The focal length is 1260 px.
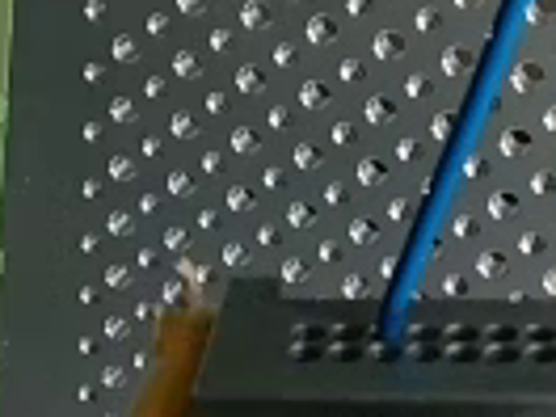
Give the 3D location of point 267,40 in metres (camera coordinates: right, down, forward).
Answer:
(-0.003, -0.048, 0.365)

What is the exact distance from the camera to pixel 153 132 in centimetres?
39.3

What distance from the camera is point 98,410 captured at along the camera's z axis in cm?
45.1

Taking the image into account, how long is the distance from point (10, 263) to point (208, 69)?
10.8 centimetres

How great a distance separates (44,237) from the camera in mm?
426

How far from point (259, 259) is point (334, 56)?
0.244 feet

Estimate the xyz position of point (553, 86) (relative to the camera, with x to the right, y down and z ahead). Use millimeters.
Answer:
(75, -33, 340)

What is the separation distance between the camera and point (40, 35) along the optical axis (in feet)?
1.288

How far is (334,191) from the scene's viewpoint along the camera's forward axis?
1.252 feet

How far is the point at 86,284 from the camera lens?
0.429 m

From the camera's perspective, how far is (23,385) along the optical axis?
458 millimetres

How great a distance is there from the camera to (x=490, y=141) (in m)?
0.354

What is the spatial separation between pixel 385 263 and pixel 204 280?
0.061 m

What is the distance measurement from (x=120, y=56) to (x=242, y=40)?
4.1 centimetres

